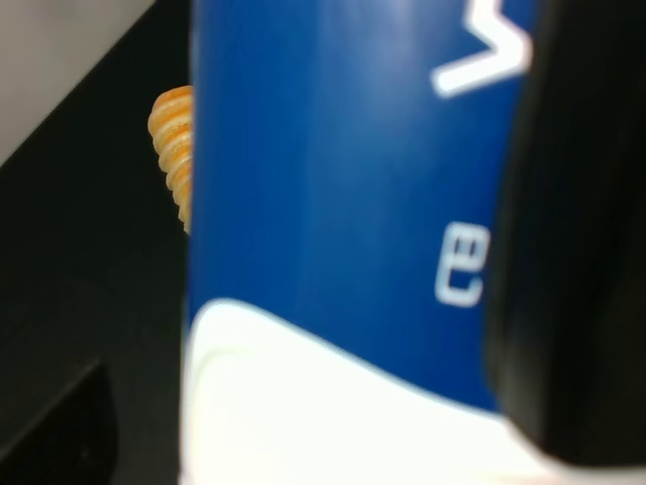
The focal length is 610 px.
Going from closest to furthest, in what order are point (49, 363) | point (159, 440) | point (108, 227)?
1. point (159, 440)
2. point (49, 363)
3. point (108, 227)

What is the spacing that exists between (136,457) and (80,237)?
179mm

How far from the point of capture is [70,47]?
1.811ft

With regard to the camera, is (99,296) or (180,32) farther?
(180,32)

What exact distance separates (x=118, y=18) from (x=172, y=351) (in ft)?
1.078

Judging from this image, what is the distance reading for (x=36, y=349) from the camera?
1.480 ft

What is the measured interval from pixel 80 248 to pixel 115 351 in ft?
0.310

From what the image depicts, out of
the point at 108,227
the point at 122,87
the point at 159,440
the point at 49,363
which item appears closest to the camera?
the point at 159,440

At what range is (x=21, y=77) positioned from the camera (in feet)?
1.742

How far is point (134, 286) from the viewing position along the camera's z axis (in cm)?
45.9

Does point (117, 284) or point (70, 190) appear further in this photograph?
point (70, 190)

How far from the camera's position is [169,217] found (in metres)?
0.481

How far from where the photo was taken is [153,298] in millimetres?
453

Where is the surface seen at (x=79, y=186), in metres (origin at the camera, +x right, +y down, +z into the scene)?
(-0.200, -0.043, 0.509)

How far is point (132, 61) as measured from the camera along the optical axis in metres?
0.561

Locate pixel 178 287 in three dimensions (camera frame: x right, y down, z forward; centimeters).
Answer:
(-10.6, 3.6, 45.3)

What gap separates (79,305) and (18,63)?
22.2 cm

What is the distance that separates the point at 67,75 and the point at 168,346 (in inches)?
10.98

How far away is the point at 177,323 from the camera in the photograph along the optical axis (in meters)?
0.440

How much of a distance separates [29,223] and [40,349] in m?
0.110

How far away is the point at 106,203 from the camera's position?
0.497 metres

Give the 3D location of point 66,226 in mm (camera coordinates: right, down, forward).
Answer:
(-204, -10, 494)

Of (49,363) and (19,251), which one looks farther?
(19,251)
